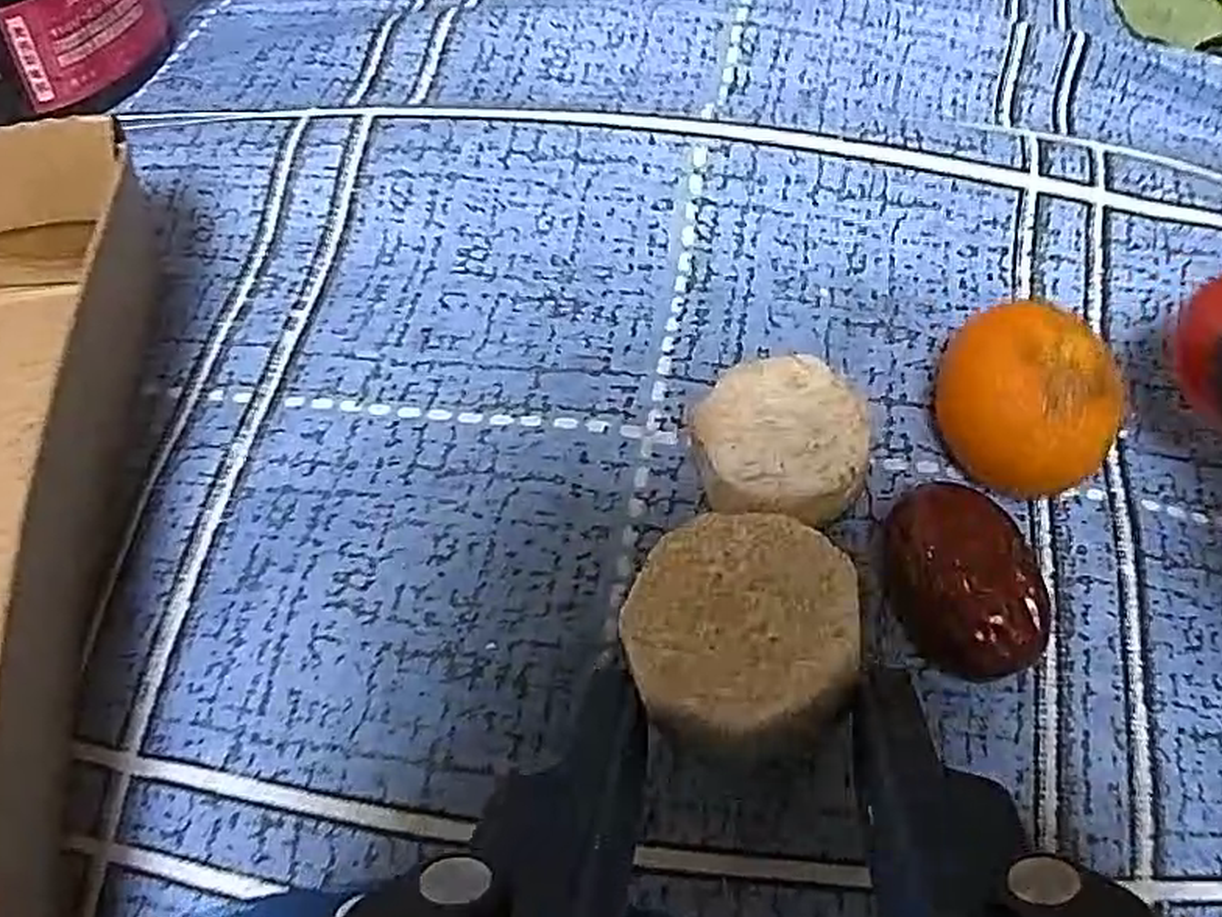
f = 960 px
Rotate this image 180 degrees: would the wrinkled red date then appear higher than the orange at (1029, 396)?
Yes.
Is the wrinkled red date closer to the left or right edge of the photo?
Right.
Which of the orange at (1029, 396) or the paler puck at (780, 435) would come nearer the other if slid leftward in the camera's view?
The orange.
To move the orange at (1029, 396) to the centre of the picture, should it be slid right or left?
Left.
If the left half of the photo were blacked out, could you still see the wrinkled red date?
Yes.
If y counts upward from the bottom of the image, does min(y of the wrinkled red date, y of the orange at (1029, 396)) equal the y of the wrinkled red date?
Yes.
